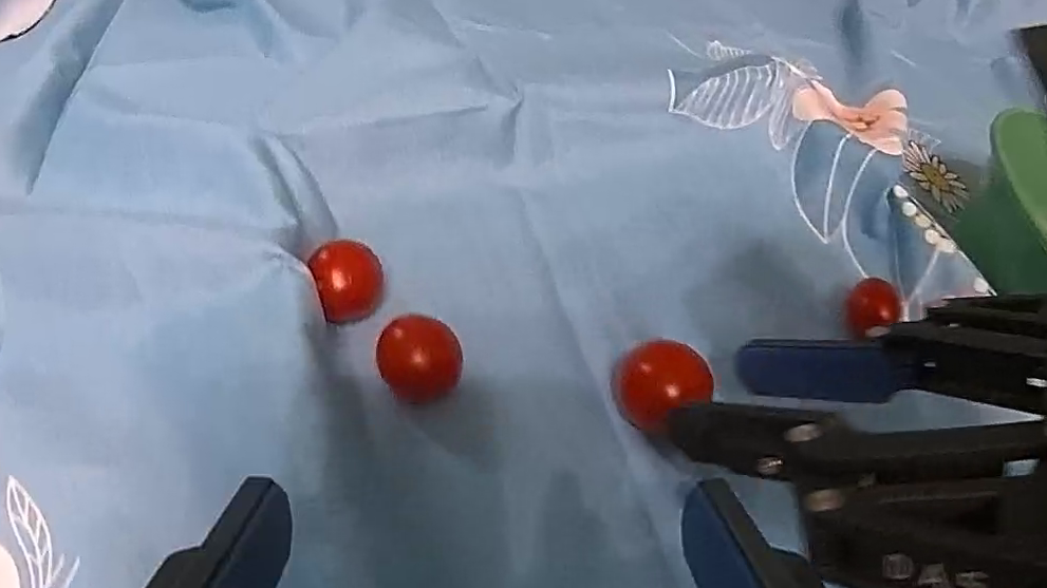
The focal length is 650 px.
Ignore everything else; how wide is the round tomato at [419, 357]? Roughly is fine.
About 0.03 metres
